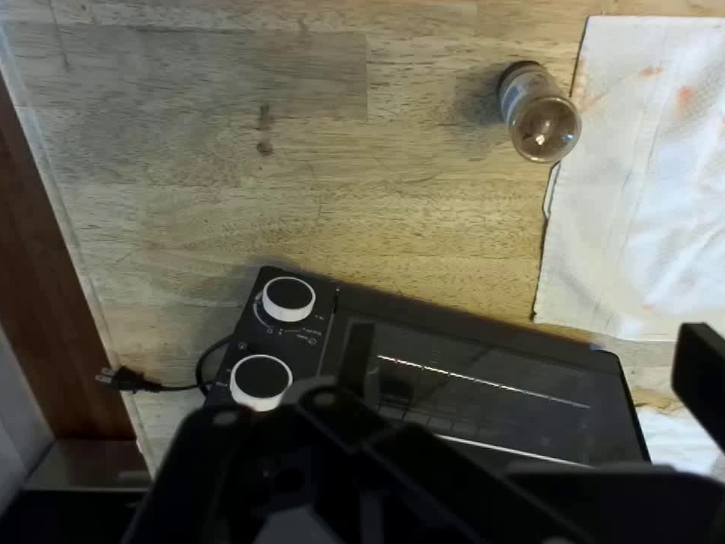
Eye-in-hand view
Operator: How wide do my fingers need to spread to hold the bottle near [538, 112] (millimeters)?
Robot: 42 millimeters or so.
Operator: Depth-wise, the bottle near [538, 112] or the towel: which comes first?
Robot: That would be the bottle.
